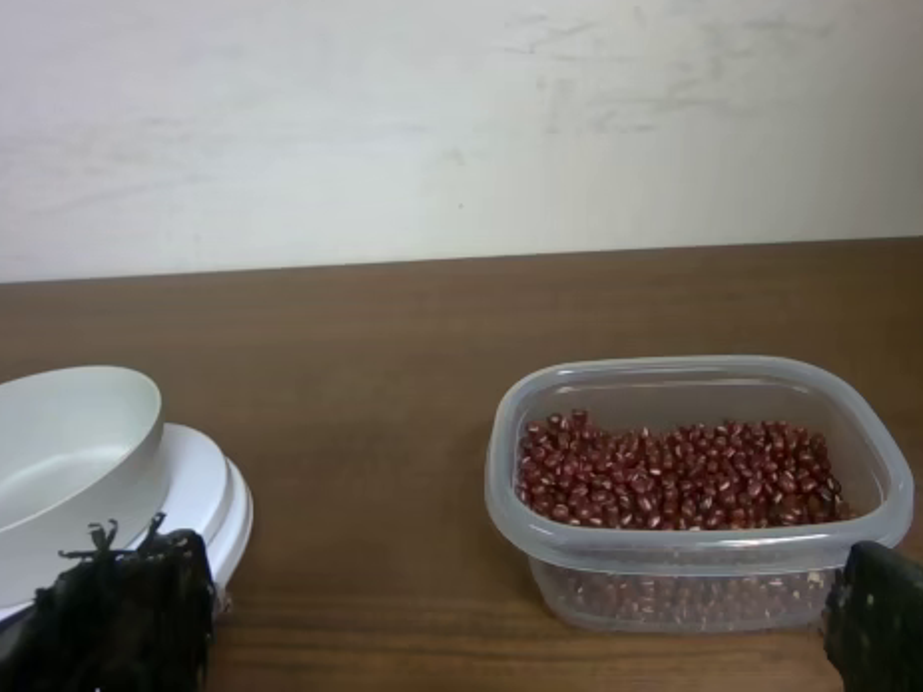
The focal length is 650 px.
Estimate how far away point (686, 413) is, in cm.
31.9
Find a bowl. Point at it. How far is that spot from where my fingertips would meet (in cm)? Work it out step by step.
Where the fingertips would meet: pixel (529, 569), depth ≈ 9.5 cm
Bowl: pixel (630, 581), depth ≈ 24.2 cm
Forward = object depth − fingertip depth = 24.2 − 9.5 = 14.7 cm
Right of the fingertips ≈ 3.8 cm
Down from the fingertips ≈ 5.9 cm
Straight-line distance = √(forward² + right² + down²) = √(14.7² + 3.8² + 5.9²) = 16.3 cm
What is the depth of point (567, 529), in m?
0.227
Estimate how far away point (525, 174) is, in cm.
59.6
